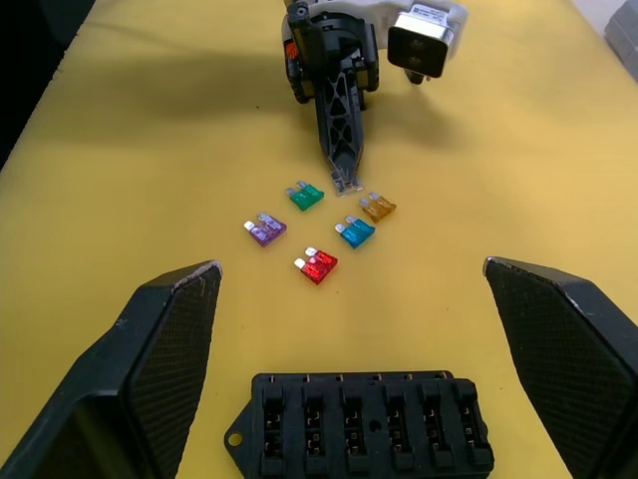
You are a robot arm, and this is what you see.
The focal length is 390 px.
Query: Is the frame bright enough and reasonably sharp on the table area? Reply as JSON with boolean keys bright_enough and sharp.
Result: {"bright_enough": true, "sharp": true}
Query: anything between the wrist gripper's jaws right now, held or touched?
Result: Nothing held or touched
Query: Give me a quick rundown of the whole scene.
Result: Several small coloured blade fuses lie loose on a yellow surface, with a black fuse holder in the foreground between two dark gripper jaws. Another robot arm or gripper, with a boxy module beside it, reaches in from the top of the frame.
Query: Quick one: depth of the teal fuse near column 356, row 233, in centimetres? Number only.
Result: 22.2
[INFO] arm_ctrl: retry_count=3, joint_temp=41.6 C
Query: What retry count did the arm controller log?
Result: The arm controller logged a retry count of 3.
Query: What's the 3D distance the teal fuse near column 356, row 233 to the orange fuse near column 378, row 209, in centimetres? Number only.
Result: 2.4
